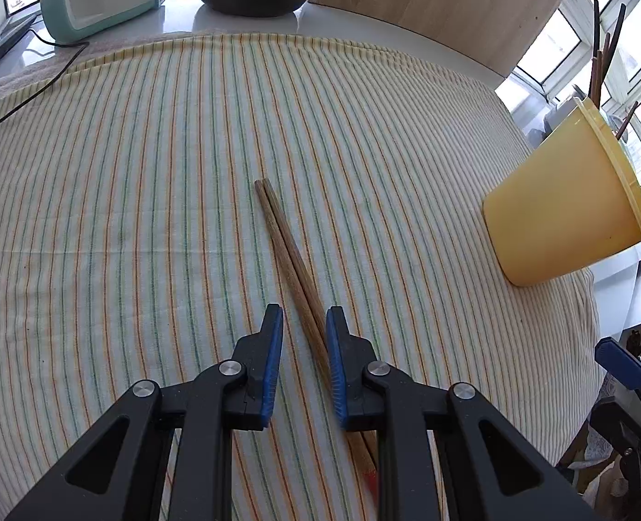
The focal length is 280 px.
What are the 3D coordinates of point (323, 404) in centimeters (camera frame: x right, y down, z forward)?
(0.2, 7.1, 12.8)

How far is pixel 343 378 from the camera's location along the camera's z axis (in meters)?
0.09

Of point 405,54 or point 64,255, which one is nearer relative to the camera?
point 64,255

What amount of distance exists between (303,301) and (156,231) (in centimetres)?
8.4

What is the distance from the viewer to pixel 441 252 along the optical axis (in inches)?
7.30

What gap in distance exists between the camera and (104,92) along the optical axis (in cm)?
14.0

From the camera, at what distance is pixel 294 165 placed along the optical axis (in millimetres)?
169

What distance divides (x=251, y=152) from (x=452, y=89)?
0.30 metres

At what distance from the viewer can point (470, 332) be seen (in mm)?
172

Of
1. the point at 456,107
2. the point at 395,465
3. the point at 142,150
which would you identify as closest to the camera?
the point at 395,465

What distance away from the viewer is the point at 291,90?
0.639ft

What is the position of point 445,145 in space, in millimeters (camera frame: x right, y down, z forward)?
(120, -107, 235)

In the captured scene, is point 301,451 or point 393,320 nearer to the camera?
point 301,451

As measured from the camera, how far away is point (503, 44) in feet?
1.30

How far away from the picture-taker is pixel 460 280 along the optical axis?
18.3 cm

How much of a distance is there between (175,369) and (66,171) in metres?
0.14

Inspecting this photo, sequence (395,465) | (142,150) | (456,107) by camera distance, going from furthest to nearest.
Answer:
1. (456,107)
2. (142,150)
3. (395,465)

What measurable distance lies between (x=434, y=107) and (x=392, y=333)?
24.6 cm

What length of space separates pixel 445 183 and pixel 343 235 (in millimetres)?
115

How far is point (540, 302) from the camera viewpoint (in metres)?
0.21

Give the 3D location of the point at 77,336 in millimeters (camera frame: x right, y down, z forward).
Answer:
(-117, 40, 96)

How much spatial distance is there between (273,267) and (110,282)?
0.09 m

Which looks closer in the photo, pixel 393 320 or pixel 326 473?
pixel 326 473
